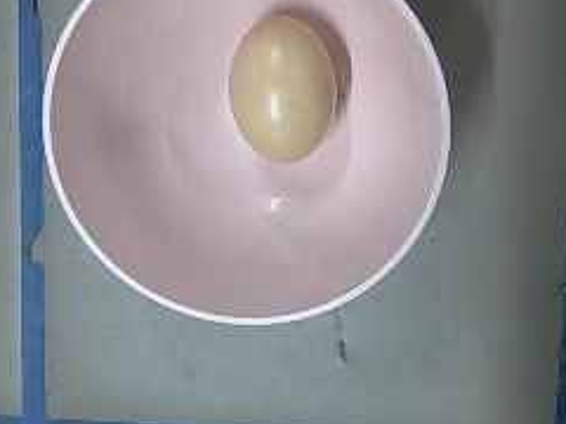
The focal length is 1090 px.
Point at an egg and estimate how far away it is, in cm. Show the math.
Position in the image: (284, 85)
Edge pixels: (283, 15), (283, 161)
Apparent span = 161 - 15 = 146 px
Actual span ≈ 5.9 cm
Distance = focal length · actual span / apparent span = 1090 · 5.9 / 146 = 44.0 cm
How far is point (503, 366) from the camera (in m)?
0.489
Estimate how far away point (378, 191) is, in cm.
44.7
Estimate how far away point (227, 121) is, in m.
0.461
